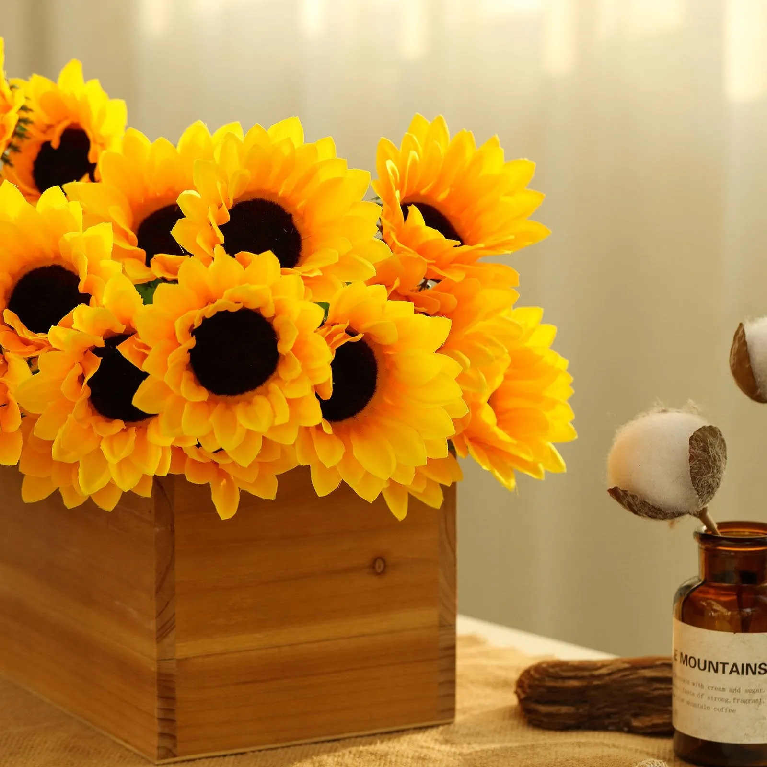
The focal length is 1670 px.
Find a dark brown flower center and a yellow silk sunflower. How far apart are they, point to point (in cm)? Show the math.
Dark brown flower center: at (234, 352), depth ≈ 75.5 cm
Yellow silk sunflower: at (381, 393), depth ≈ 79.4 cm
Difference in the image plane ≈ 6.9 cm
Depth difference = 79.4 − 75.5 = 3.9 cm
Distance = √(difference in the image plane² + depth difference²) = √(6.9² + 3.9²) = 7.9 cm
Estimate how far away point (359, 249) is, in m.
0.796
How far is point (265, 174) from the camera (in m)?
0.791
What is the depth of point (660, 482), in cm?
79.6
